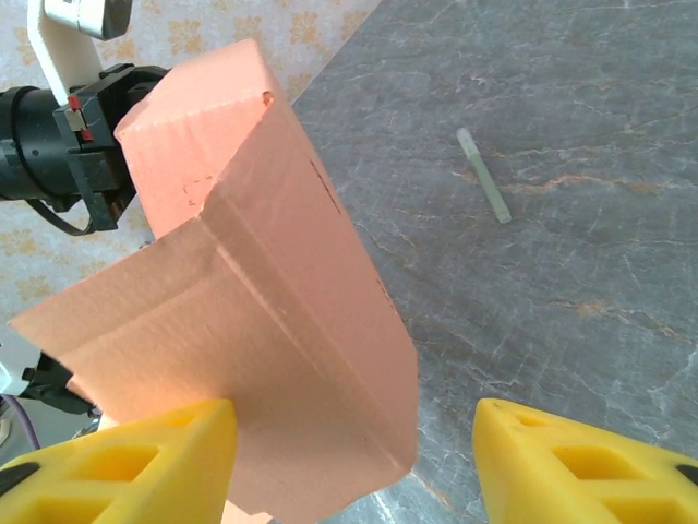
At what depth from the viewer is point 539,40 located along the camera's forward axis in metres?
0.429

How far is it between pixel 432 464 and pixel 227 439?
10.38 inches

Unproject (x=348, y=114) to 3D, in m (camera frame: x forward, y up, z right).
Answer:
(0.572, 0.194, -0.007)

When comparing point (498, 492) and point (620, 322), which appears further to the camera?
point (620, 322)

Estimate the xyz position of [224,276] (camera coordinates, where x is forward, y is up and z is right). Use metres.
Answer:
(0.073, -0.003, -0.022)

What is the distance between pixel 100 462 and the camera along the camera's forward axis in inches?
2.75

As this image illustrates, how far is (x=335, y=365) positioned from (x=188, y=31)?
69.2 centimetres

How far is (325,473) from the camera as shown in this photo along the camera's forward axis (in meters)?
0.112

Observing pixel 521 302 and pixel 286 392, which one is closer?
pixel 286 392

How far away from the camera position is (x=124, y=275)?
7.2 cm

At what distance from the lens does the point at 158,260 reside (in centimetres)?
7.1

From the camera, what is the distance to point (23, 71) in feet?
1.860

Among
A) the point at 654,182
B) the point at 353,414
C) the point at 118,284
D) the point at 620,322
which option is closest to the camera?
the point at 118,284

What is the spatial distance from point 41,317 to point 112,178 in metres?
0.146

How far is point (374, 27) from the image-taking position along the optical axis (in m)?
0.633

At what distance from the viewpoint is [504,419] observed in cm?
7.9

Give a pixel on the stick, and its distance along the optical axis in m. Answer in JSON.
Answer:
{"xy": [482, 176], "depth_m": 0.386}
